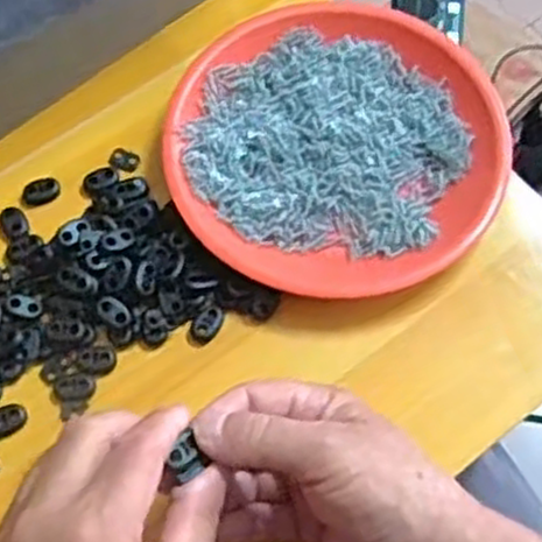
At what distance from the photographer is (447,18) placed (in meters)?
0.848

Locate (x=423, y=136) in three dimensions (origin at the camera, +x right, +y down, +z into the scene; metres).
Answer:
(0.091, -0.080, 0.517)

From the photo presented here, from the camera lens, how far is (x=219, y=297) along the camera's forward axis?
0.483 m

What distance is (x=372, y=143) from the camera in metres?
0.510

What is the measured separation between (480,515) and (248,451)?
3.90 inches

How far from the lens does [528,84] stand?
2.823 ft

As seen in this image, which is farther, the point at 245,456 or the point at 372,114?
the point at 372,114

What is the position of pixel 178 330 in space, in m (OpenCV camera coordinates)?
(-0.051, 0.033, 0.484)

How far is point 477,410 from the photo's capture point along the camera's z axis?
465 mm

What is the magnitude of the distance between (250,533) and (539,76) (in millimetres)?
612

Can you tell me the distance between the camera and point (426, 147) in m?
0.516

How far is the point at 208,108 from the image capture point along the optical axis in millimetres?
519

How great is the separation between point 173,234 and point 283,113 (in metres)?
0.104

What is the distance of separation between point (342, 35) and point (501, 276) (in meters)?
0.179

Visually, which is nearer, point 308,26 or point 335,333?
point 335,333

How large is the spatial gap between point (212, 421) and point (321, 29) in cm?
27.2

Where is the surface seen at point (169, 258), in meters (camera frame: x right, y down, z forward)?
(-0.056, -0.007, 0.484)

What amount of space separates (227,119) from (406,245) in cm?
13.0

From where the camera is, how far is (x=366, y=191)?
0.504 m

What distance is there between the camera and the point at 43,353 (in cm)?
47.5

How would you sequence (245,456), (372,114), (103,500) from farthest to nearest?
1. (372,114)
2. (245,456)
3. (103,500)

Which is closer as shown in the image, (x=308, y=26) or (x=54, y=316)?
(x=54, y=316)

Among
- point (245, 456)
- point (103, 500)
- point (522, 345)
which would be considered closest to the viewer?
point (103, 500)
